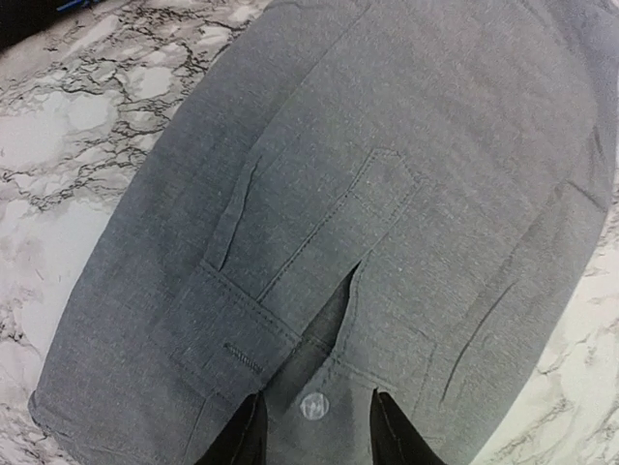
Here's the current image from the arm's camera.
The grey garment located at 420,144 closer than 10 in to the fingertips?
=> Yes.
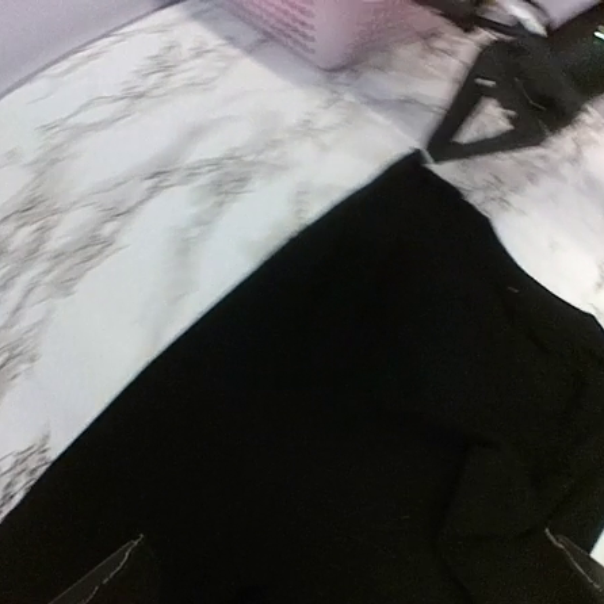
The black cloth located at 340,461 closer than 2 in to the fingertips?
=> No.
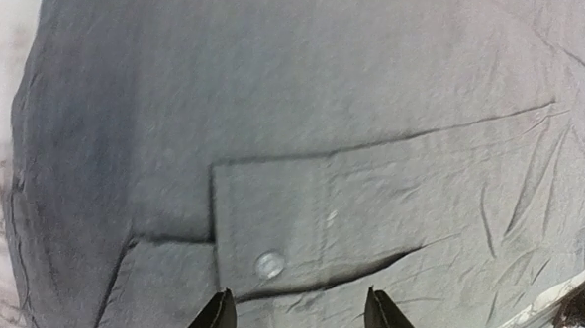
The grey garment located at 382,121 closer than 6 in to the fingertips?
=> Yes.
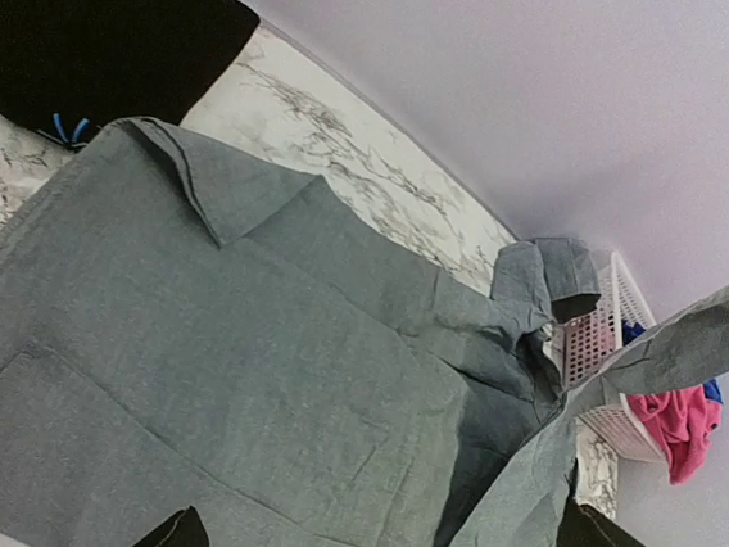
The grey garment located at 190,331 closer than 15 in to the fingertips?
=> Yes.
